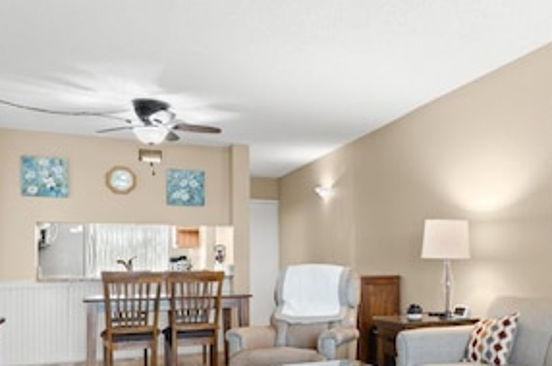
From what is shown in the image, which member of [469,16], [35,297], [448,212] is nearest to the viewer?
[469,16]

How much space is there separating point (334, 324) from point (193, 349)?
2.58m

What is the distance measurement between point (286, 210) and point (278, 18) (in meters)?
5.47

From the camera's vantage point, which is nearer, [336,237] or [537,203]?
[537,203]

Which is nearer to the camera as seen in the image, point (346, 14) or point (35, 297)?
point (346, 14)

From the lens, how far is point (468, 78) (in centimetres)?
424

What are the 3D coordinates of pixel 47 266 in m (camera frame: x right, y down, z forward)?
(-2.35, 0.93, 6.52)

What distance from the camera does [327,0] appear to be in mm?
3151

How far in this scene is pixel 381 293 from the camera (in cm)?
503

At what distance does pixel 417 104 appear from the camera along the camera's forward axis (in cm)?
499

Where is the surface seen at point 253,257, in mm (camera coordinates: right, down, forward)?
(-298, 1177, 8984)

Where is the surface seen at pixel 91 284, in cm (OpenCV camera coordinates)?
(-193, 113, 655)

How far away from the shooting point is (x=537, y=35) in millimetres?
3413

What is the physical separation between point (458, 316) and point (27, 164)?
15.6ft

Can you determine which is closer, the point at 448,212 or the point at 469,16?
the point at 469,16

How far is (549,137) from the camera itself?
3.44m

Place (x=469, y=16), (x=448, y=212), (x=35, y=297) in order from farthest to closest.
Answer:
(x=35, y=297)
(x=448, y=212)
(x=469, y=16)

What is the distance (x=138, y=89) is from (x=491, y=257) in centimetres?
300

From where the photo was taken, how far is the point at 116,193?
676 cm

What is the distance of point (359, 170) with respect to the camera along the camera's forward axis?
624cm

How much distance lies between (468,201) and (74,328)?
14.3ft

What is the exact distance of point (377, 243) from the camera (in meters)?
5.71

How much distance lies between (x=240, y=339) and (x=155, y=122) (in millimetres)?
2036
